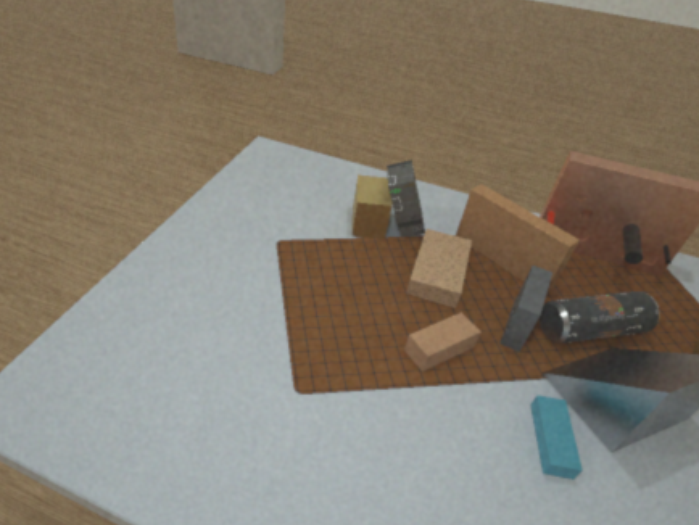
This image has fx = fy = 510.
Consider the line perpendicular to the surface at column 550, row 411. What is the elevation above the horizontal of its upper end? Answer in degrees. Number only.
89
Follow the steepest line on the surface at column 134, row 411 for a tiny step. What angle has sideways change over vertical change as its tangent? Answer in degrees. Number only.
90
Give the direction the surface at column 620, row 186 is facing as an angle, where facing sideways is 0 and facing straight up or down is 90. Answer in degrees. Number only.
0
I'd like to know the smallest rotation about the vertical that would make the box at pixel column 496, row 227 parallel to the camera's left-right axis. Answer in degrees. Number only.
47
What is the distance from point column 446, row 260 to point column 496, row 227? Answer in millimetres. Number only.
91
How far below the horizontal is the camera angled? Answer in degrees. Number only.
41
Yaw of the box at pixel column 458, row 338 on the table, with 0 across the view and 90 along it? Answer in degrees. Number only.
33
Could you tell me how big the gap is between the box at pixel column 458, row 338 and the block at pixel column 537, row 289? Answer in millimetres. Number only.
35
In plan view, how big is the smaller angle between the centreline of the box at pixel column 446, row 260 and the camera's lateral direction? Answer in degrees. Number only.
73
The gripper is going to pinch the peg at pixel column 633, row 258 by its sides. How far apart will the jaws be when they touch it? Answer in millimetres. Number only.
21
